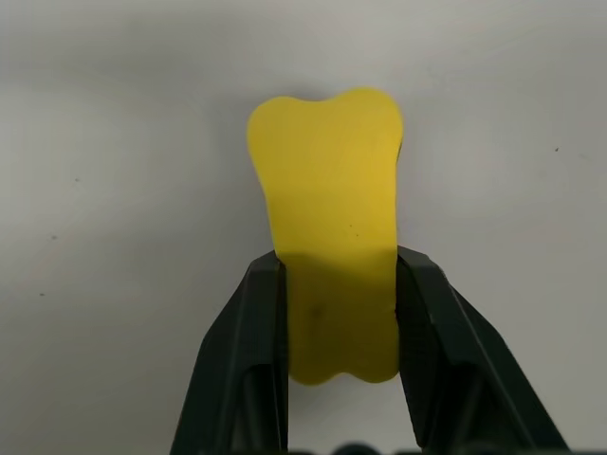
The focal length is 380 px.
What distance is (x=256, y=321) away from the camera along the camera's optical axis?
0.067m

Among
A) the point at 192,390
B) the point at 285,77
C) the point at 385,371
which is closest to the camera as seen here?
the point at 192,390

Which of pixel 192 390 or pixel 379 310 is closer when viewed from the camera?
pixel 192 390

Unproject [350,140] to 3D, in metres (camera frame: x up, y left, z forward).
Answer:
(0.020, -0.012, 0.085)

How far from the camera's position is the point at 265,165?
0.086 m

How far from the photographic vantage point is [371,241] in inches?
3.33

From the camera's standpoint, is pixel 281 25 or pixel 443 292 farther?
pixel 281 25

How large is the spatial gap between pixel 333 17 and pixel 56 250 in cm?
11.2

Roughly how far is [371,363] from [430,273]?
0.025 m

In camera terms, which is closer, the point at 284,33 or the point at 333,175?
the point at 333,175

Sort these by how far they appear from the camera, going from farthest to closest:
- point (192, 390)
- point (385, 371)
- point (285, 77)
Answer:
point (285, 77)
point (385, 371)
point (192, 390)

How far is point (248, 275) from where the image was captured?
0.079m

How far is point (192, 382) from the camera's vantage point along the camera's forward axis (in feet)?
0.200

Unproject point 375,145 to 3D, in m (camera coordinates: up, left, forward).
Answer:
(0.019, -0.017, 0.085)

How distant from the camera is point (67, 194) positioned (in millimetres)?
115

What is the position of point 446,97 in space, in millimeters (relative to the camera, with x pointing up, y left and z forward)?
(41, -46, 117)

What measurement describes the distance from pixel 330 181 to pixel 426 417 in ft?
0.169

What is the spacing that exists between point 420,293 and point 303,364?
3.2cm

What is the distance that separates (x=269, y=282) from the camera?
7.7 cm

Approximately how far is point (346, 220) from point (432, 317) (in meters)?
0.028

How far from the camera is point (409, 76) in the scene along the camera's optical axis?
0.382 feet

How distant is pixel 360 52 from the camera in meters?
0.115

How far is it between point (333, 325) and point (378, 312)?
1.1cm
